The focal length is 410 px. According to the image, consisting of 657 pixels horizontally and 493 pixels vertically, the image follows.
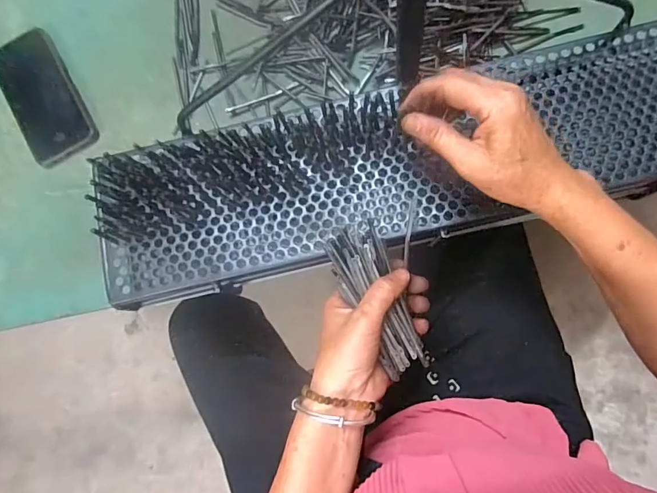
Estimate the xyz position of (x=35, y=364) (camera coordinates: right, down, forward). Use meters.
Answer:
(-0.732, 0.299, 1.106)

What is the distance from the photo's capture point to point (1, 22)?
54.6 centimetres

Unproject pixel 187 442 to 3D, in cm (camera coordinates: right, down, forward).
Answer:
(-35.2, 49.5, 107.6)

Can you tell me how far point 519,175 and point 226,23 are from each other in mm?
408

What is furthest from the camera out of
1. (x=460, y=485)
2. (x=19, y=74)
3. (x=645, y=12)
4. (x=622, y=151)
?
(x=19, y=74)

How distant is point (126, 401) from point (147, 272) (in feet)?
2.937

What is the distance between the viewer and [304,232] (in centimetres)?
37.1

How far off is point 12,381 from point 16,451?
172 millimetres

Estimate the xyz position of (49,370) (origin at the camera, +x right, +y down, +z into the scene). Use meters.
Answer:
(-0.698, 0.312, 1.103)

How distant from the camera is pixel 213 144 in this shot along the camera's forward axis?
1.242 ft

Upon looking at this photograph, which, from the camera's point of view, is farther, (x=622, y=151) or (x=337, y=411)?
(x=622, y=151)

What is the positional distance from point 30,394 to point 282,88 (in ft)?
3.548

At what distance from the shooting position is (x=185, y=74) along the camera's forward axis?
0.505 metres

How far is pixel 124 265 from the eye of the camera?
38.9cm

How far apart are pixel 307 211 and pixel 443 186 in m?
0.123

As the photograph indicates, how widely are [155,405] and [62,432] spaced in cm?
24.7

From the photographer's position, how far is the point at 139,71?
20.11 inches

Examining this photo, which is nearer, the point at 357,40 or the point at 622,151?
the point at 622,151

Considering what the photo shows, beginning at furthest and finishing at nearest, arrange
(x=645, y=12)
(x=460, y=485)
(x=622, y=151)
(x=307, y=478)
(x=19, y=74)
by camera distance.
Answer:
(x=19, y=74) → (x=645, y=12) → (x=622, y=151) → (x=307, y=478) → (x=460, y=485)

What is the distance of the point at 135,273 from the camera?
388 mm

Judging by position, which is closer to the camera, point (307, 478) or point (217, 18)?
point (307, 478)

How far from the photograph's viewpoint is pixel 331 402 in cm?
29.9

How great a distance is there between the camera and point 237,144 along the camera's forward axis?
1.243 ft
